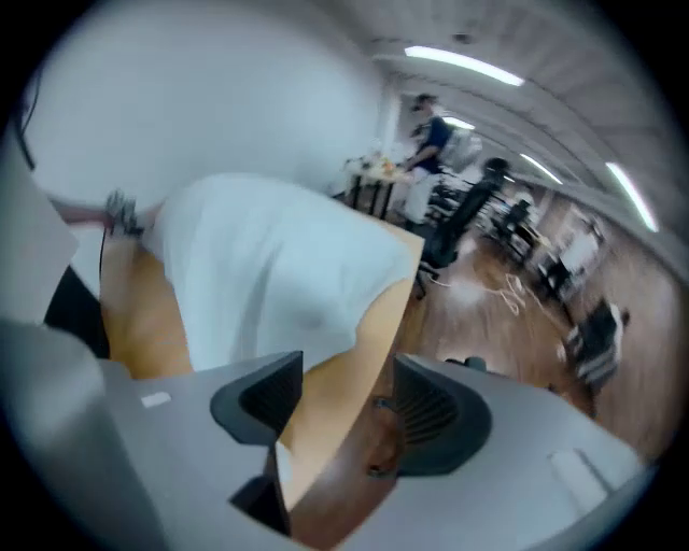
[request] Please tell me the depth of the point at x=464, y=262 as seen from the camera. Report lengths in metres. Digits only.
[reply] 2.254
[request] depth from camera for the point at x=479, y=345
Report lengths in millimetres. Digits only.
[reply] 1166
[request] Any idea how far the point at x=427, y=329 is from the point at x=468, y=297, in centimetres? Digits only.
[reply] 87.4
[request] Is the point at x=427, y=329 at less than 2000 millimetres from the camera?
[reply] Yes
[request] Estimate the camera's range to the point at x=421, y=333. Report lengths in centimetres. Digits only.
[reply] 120.1
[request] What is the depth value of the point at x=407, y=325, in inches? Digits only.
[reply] 48.7
